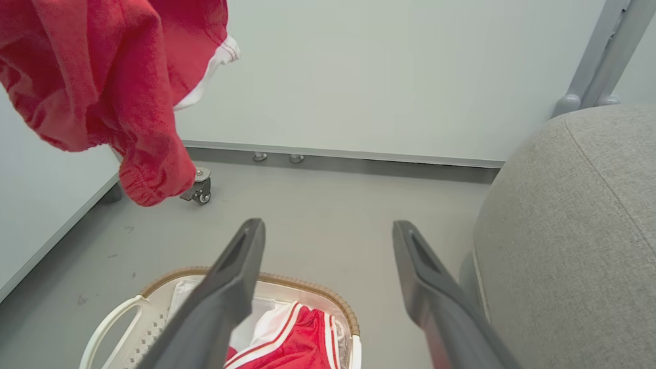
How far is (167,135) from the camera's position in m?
0.176

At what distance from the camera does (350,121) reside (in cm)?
71.1

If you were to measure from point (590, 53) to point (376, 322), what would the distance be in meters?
0.579

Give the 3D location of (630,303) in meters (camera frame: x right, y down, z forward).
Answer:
(0.204, 0.080, 0.211)

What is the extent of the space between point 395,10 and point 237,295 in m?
0.597

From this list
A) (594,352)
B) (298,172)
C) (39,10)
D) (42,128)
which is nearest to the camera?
(39,10)

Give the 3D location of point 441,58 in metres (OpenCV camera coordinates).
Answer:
(0.204, -0.228, 0.599)

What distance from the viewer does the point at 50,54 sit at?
0.451ft

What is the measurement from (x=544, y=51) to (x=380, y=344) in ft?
1.840

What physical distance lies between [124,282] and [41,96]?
0.566m

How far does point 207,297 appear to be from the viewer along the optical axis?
0.244 feet

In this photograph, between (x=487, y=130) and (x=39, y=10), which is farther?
(x=487, y=130)

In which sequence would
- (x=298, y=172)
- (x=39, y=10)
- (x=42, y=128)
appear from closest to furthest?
1. (x=39, y=10)
2. (x=42, y=128)
3. (x=298, y=172)

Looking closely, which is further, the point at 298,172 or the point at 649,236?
the point at 298,172

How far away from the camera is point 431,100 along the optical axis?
2.141 ft

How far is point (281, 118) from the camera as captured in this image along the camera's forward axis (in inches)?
29.02

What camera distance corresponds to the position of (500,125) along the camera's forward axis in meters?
0.660

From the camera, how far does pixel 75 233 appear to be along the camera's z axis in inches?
27.54

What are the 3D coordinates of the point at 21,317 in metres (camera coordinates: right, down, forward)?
(-0.565, 0.245, 0.540)

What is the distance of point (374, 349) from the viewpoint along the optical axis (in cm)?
48.5

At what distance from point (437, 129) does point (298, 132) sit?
12.05 inches

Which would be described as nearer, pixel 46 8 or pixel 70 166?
pixel 46 8

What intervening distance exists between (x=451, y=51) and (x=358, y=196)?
0.346 m
